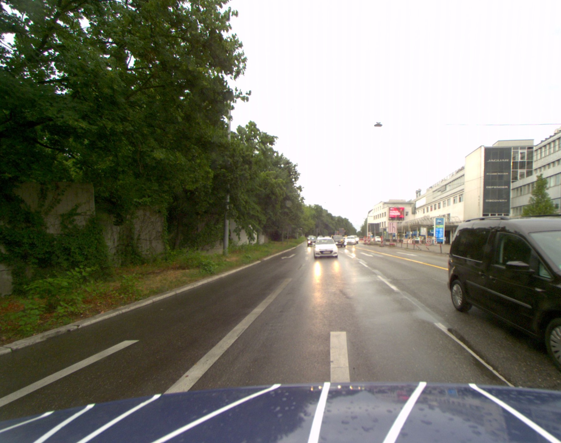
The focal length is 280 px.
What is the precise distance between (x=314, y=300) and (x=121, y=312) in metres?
4.62

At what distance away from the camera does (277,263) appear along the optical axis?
59.7 ft

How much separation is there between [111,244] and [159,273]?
8.30 feet

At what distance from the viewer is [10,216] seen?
8.68m

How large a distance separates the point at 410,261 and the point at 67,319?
50.6ft

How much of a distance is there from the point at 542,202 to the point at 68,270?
47.6 meters

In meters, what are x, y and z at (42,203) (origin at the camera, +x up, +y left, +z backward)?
(0.45, 6.57, -9.39)

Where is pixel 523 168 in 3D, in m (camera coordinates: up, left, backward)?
(10.16, -45.50, -46.72)

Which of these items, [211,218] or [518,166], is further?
[518,166]

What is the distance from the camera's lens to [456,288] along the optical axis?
16.6ft

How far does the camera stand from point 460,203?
195 ft

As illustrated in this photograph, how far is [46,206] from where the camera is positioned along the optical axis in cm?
944

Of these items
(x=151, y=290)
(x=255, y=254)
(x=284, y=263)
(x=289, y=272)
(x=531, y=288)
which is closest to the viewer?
(x=531, y=288)

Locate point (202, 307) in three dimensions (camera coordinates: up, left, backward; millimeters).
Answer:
(-2234, 1900, -7588)

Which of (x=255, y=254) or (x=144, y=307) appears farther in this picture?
(x=255, y=254)

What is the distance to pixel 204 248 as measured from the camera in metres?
19.7

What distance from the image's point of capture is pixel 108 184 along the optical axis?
1182 centimetres

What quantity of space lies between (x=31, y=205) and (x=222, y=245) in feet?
41.0

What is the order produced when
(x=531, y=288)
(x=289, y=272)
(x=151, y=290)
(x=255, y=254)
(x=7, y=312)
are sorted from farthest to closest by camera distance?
(x=255, y=254)
(x=289, y=272)
(x=151, y=290)
(x=7, y=312)
(x=531, y=288)

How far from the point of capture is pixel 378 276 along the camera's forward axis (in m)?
10.7

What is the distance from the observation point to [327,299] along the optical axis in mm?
7245

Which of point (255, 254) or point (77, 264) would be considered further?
point (255, 254)

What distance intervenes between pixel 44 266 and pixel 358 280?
9.48 metres
